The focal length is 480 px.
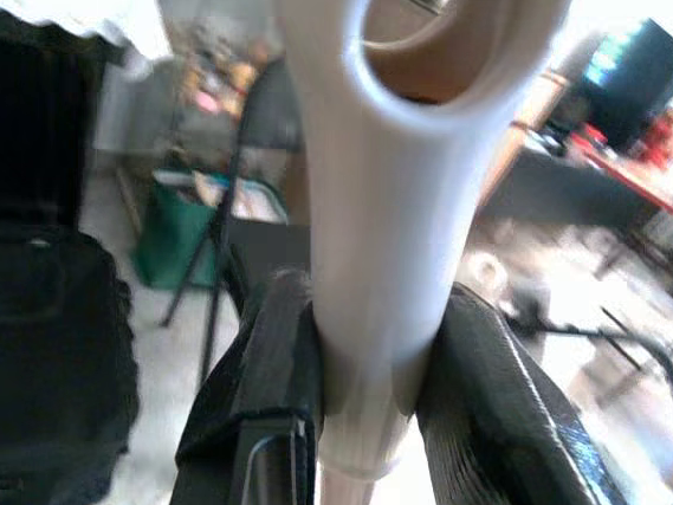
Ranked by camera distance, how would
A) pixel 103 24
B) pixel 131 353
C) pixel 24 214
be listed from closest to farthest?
pixel 103 24 < pixel 131 353 < pixel 24 214

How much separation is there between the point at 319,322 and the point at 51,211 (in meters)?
1.041

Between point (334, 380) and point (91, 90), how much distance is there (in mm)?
902

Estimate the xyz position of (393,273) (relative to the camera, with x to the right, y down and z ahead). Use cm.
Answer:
(0.8, 0.3, 6.4)

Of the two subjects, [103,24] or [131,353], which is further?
[131,353]

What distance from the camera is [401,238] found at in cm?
6.2

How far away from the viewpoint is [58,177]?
0.913 metres

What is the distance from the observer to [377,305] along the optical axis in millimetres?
68

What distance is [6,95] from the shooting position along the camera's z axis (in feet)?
2.811

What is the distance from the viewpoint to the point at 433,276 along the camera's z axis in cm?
6.6

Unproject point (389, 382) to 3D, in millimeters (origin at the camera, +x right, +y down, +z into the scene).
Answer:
(9, 21, 77)

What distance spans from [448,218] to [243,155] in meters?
0.742

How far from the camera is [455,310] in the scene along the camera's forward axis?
0.247ft

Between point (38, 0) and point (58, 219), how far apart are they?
18.33 inches

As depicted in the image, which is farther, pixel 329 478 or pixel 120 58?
pixel 120 58

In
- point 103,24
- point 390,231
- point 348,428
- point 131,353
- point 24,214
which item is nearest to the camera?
point 390,231

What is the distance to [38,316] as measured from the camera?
0.779 metres

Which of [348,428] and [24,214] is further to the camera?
[24,214]

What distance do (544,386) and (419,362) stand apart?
0.79 inches

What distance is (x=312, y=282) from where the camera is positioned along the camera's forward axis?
75 millimetres

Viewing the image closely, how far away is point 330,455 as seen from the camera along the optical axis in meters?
0.096

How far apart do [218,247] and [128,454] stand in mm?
428

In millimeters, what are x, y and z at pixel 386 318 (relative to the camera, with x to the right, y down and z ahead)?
(7, 9, 69)
